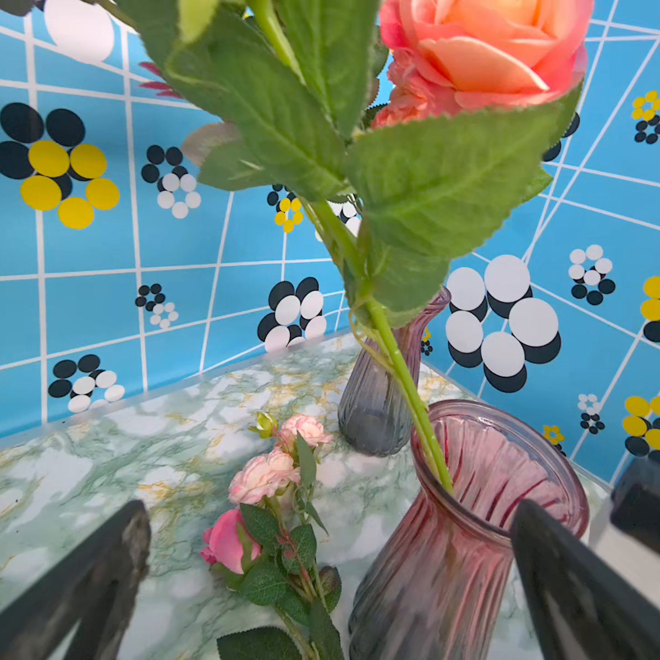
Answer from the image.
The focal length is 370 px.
If the purple vase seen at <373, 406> drifted to the right in the image, would it gain clearance from the pink flower seen at <270, 471>?
yes

Which piece, right or left, would the purple vase land in if the picture were sliced top to bottom at a point between the purple vase and the pink flower seen at <270, 471>?
right

